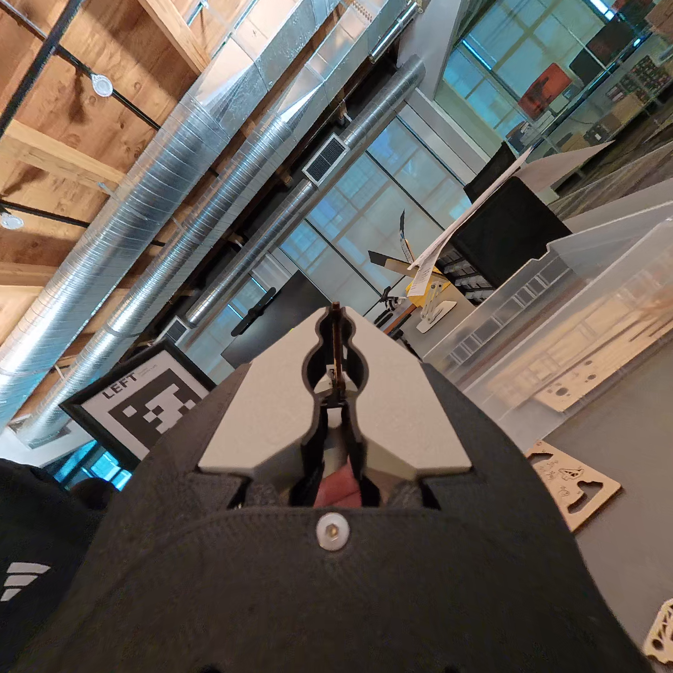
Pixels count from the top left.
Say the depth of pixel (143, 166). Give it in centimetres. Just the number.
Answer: 232.1
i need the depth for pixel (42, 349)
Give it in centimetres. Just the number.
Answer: 280.8
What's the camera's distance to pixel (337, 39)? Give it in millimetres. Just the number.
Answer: 2739
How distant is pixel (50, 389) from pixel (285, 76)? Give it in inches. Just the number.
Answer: 185.6
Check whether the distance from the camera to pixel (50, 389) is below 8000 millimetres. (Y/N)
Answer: Y
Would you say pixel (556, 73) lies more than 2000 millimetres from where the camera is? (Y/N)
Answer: Y
